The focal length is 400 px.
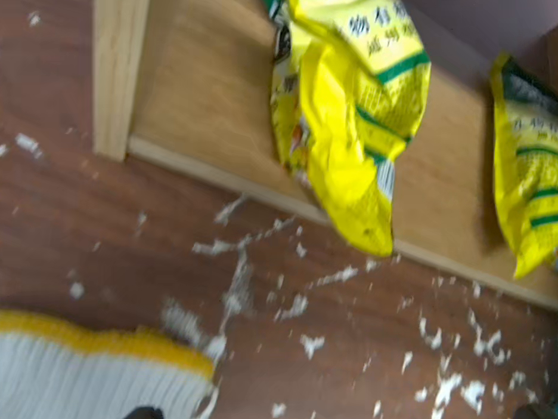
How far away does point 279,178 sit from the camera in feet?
0.589

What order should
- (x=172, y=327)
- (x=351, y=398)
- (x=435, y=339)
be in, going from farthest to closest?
1. (x=435, y=339)
2. (x=351, y=398)
3. (x=172, y=327)

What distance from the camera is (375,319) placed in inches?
7.95

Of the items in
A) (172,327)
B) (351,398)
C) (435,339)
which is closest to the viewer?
(172,327)

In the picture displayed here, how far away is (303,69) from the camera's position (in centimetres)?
13.1

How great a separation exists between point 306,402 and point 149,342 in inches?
2.86

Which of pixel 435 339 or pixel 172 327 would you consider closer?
pixel 172 327

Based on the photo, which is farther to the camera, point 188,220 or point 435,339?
point 435,339

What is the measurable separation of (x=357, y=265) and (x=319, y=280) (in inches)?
0.96

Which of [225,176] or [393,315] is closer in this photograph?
[225,176]

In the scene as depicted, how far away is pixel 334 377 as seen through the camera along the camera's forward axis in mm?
186

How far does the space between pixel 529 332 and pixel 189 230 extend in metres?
0.219

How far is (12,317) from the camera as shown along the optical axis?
0.141m

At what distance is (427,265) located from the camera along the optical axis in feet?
0.733

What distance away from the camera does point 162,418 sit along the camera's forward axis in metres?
0.104

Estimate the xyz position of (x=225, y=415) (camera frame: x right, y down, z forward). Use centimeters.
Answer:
(-2.0, 7.6, 16.5)

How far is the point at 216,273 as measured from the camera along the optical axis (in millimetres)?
177

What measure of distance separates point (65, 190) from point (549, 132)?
0.247 m

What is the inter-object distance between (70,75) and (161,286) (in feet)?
0.291

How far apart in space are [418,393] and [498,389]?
0.194 feet

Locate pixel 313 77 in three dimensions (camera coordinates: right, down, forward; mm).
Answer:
(12, -40, 129)

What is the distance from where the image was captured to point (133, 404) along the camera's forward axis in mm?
146

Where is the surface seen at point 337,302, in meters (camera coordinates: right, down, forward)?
(0.030, 0.043, 0.196)
